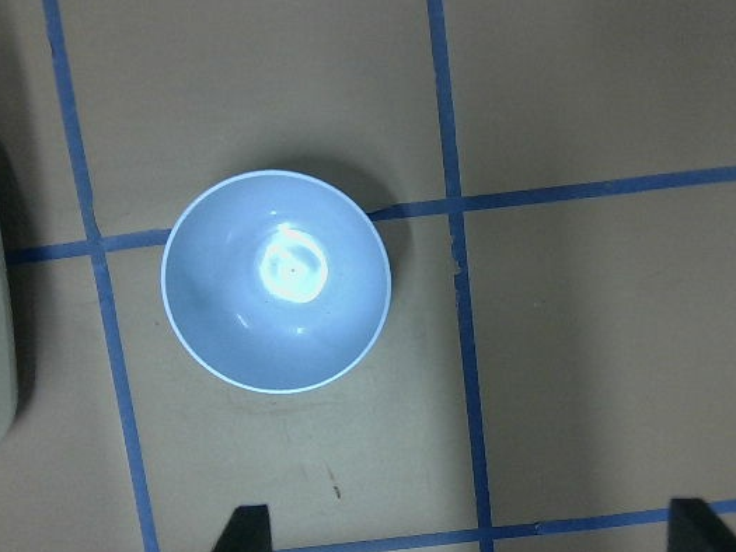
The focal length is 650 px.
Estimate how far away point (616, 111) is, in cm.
42.3
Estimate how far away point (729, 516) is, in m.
0.472
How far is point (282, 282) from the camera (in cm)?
43.6
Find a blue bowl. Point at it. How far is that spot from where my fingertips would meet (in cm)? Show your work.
Where the fingertips would meet: at (464, 515), depth ≈ 16.0 cm
Blue bowl: at (278, 280), depth ≈ 43.6 cm
Forward = object depth - fingertip depth = 43.6 - 16.0 = 27.6 cm
Right of the fingertips ≈ -10.4 cm
Down from the fingertips ≈ -5.9 cm
Total distance = √(forward² + right² + down²) = √(27.6² + (-10.4)² + (-5.9)²) = 30.1 cm
